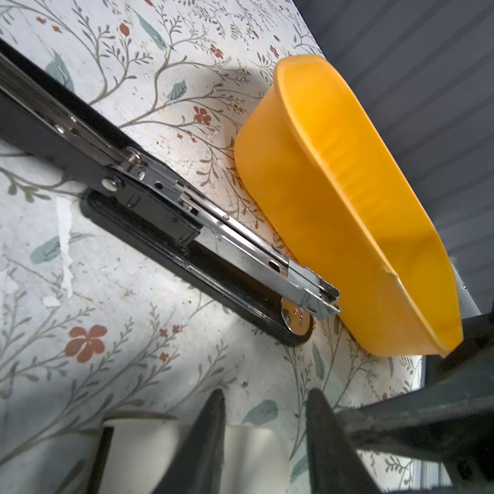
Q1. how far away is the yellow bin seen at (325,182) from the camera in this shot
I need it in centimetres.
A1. 16.5 cm.

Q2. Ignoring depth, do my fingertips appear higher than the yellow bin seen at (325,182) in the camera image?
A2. No.

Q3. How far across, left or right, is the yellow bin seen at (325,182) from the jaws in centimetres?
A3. Right 3.8 cm.

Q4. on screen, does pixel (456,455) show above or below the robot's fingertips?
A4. Below.

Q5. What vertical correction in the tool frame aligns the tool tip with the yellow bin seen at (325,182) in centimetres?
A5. Up 4.6 cm.

